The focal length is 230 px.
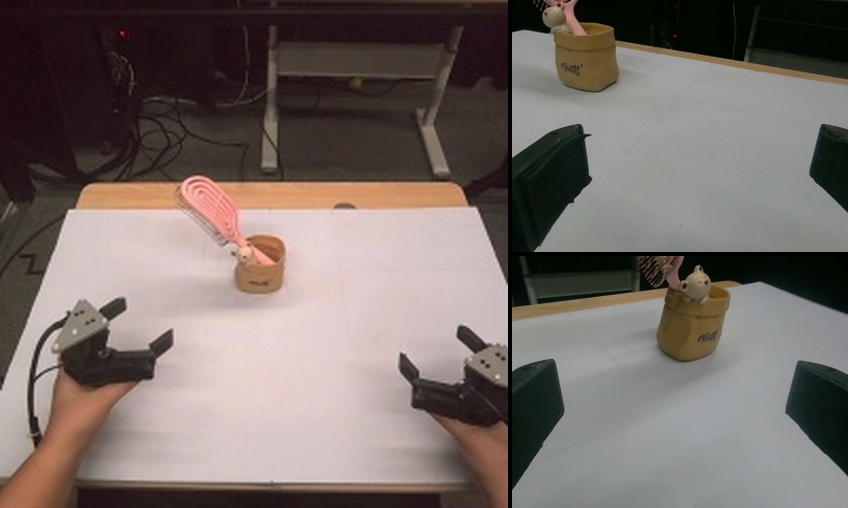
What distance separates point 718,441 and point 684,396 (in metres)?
0.060

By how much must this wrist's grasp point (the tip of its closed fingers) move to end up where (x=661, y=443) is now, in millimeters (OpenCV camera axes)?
(-12, 55, 80)

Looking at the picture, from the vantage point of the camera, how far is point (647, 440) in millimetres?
188

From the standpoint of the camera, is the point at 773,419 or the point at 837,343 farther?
the point at 837,343

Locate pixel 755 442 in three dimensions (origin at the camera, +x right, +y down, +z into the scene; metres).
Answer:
(0.066, 0.053, 0.205)

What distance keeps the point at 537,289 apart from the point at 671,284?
154.6 cm

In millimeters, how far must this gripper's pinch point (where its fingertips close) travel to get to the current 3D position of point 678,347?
170

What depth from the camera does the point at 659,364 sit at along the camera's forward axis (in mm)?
274

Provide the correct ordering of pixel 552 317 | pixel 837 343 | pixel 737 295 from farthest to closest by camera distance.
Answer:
pixel 737 295
pixel 837 343
pixel 552 317

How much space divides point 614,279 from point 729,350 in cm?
162.1

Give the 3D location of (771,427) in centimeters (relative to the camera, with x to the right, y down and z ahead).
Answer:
(8.5, 4.3, 22.2)

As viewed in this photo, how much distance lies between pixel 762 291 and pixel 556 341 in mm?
506

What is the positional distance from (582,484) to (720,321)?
224 millimetres

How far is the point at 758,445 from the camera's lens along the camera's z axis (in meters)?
0.203

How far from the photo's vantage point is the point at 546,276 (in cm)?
138.4

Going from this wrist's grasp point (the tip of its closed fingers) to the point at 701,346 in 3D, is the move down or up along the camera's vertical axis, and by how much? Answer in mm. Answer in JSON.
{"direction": "up", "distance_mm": 39}

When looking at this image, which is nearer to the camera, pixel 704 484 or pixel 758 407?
pixel 704 484

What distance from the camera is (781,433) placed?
21.9 cm

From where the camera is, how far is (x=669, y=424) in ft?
0.673

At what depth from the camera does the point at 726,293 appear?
0.281m

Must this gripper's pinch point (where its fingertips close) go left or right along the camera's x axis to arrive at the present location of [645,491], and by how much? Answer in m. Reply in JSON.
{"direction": "left", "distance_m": 0.021}

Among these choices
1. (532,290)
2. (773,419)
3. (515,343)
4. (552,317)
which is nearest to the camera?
(773,419)

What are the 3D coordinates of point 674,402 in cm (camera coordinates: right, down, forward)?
(-0.6, 2.0, 22.8)

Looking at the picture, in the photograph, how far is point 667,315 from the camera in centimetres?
26.9

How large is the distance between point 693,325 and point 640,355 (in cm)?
7.6

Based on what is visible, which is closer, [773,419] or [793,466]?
[793,466]

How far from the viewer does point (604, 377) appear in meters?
0.241
